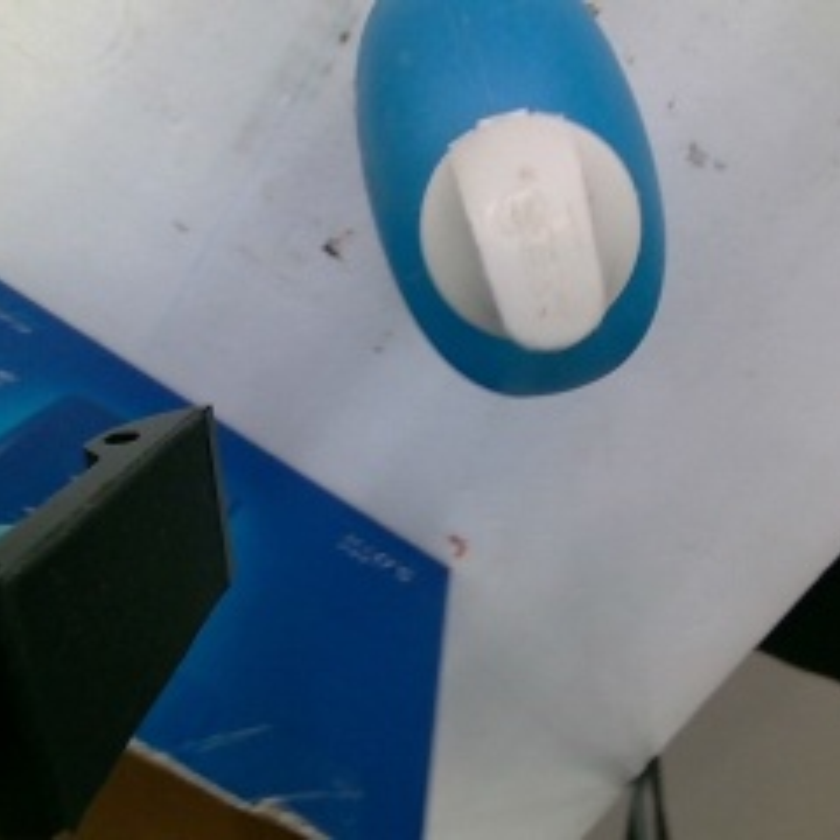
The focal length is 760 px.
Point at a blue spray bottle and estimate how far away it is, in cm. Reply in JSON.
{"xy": [509, 166], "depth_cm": 10.7}
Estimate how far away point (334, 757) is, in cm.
20.0
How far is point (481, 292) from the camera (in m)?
0.11
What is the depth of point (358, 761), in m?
0.20
